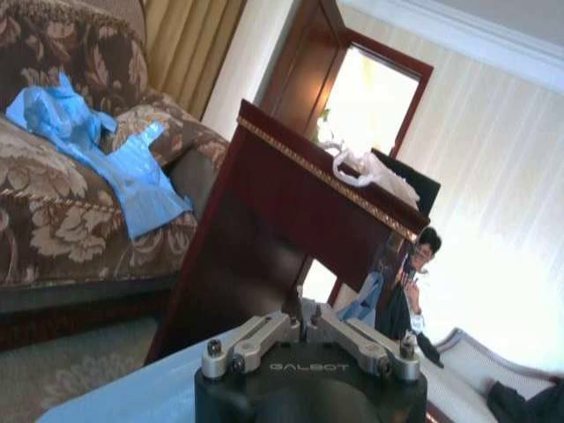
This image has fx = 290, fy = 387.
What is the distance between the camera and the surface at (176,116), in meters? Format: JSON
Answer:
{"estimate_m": 1.481}
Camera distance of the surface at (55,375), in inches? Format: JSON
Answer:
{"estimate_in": 34.4}
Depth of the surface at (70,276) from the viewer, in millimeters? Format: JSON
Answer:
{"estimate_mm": 756}
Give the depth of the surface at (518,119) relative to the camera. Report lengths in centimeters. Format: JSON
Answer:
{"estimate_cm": 252.9}
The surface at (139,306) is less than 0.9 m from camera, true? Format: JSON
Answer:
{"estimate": false}
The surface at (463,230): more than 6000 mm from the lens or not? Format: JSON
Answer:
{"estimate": false}
